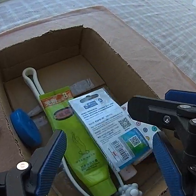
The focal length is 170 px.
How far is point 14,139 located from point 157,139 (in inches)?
5.19

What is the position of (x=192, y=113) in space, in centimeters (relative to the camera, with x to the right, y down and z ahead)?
(5.0, 0.9, 7.8)

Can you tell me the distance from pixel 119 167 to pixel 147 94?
0.105m

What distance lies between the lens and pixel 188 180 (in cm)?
6.5

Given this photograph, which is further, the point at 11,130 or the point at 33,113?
the point at 33,113

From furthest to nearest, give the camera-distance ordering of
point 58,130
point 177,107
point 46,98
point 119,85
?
point 119,85
point 46,98
point 58,130
point 177,107

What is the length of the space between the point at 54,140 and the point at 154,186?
0.145m

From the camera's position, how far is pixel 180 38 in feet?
1.490

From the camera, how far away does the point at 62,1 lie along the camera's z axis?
435mm

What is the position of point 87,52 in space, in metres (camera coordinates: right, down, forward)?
(-0.019, -0.081, 0.292)

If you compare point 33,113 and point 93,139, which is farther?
point 33,113

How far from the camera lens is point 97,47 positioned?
0.266m

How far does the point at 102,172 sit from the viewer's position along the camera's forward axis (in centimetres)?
17.7

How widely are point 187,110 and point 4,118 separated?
0.236m

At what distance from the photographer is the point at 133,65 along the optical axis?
0.331 meters

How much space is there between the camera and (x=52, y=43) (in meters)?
0.256

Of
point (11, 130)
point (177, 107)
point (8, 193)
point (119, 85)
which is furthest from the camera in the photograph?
point (119, 85)

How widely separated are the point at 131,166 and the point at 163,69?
236 millimetres

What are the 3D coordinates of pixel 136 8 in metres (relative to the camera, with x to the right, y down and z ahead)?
(0.130, -0.306, 0.503)

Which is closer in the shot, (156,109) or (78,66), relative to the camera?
(156,109)

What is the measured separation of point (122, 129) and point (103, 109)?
0.036 metres

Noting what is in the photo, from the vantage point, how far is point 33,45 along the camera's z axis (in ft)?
0.770

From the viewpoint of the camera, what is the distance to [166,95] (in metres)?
0.166
